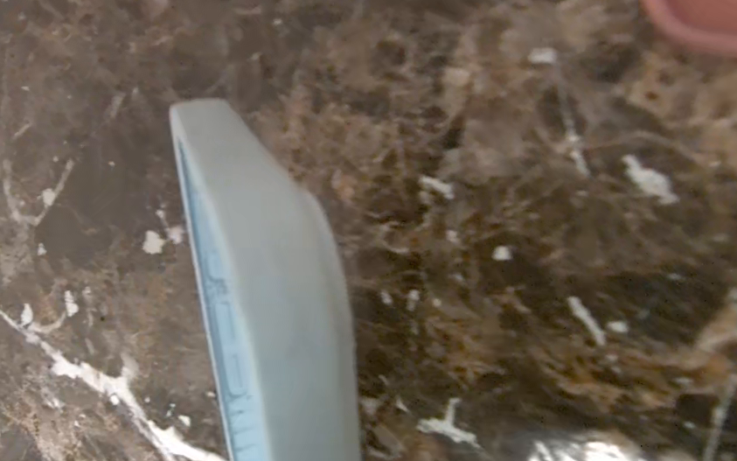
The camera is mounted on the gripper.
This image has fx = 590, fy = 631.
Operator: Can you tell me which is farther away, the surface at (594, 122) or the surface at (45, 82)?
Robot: The more distant is the surface at (45, 82).
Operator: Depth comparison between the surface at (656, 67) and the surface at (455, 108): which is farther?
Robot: The surface at (455, 108), I'd say.
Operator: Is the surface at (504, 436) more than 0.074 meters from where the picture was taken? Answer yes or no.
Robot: Yes
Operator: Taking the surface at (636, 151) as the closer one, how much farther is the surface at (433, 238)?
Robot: About 0.024 meters.
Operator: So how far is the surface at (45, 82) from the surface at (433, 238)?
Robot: They're about 0.162 meters apart.
